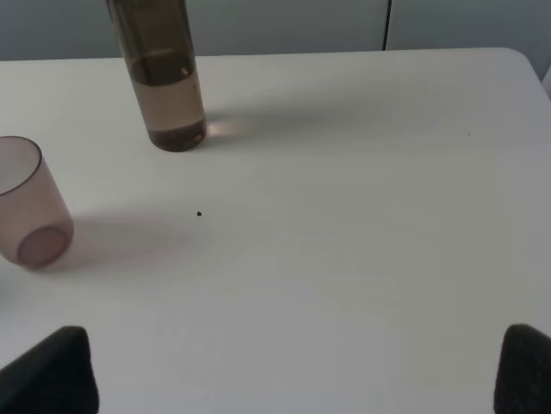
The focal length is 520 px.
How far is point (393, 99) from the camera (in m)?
0.568
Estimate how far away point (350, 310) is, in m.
0.392
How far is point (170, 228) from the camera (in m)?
0.453
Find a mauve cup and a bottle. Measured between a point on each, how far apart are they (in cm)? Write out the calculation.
Mauve cup: pixel (37, 226), depth ≈ 39.7 cm
Bottle: pixel (167, 95), depth ≈ 47.8 cm
Difference in the image plane ≈ 14.1 cm
Depth difference = 47.8 - 39.7 = 8.1 cm
Straight-line distance = √(difference in the image plane² + depth difference²) = √(14.1² + 8.1²) = 16.3 cm
